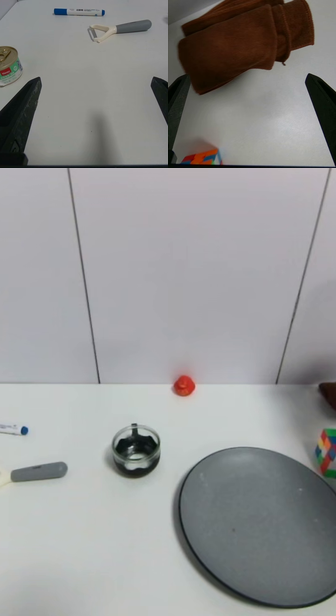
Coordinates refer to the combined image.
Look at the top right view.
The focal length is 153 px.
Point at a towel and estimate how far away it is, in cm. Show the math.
Position in the image: (235, 46)
Opposite edges: (179, 59), (310, 12)
Apparent size = sqrt((310 - 179)^2 + (59 - 12)^2) = 139 px
Real size: about 15.9 cm
Distance from the camera = focal length * real size / apparent size = 153 * 15.9 / 139 = 17.5 cm
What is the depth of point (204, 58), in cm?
17.7
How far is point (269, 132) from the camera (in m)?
0.247
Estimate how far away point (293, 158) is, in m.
0.245
